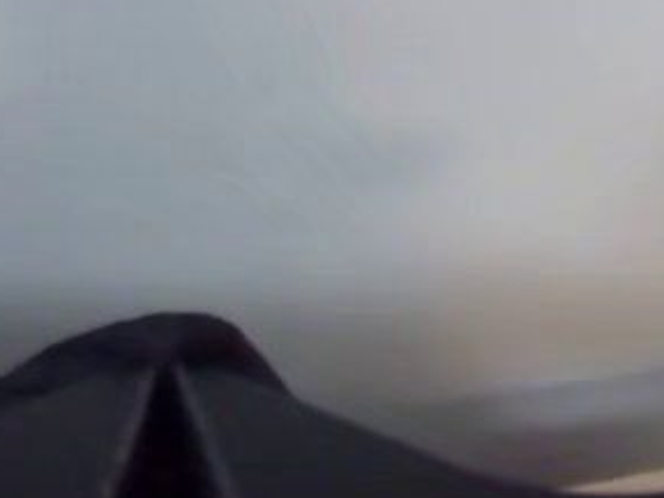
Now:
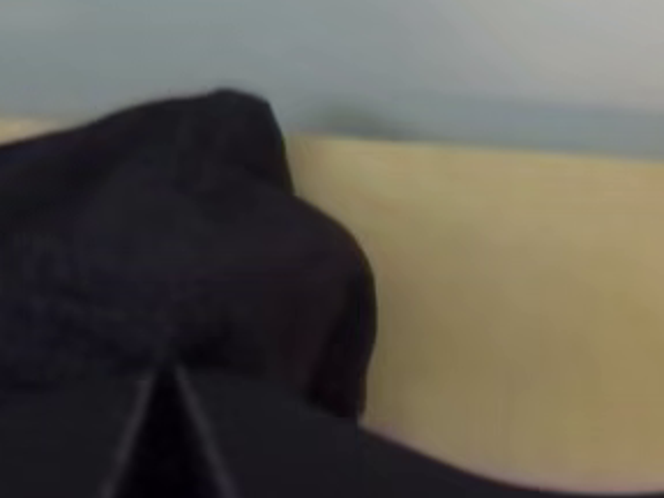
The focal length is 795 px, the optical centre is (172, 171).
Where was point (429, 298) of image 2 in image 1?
out of view
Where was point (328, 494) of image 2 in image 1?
on the gripper
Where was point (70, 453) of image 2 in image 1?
on the gripper
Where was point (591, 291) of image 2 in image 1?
out of view
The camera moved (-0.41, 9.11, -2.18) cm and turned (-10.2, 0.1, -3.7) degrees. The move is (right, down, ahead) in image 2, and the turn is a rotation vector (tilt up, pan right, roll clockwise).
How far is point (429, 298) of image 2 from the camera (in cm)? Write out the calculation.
Match in image 1: out of view, so can't triangulate
Depth ≈ 26.2 cm
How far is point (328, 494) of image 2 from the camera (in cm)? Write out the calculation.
Match in image 1: it moves with the camera, so can't triangulate
Depth ≈ 5.0 cm
